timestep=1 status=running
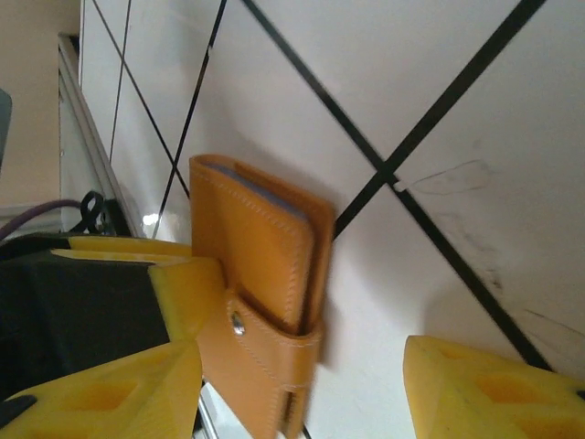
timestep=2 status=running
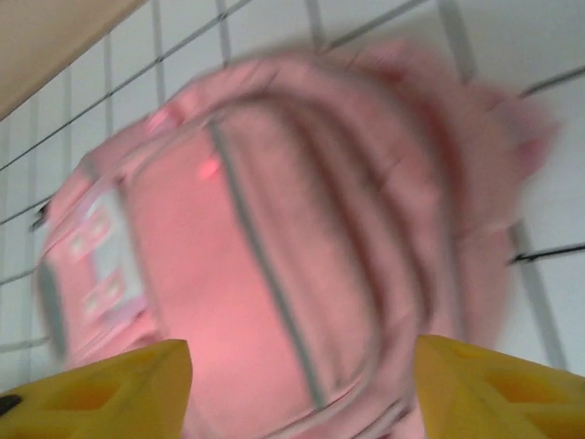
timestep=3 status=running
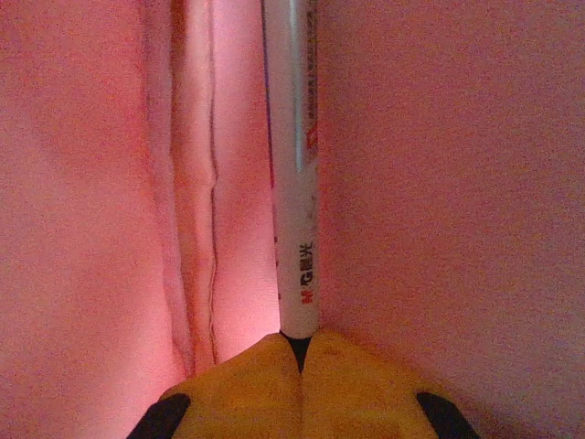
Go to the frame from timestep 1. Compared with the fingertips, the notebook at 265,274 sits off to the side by 1 cm to the left.
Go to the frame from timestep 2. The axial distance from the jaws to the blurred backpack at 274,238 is 13 cm.
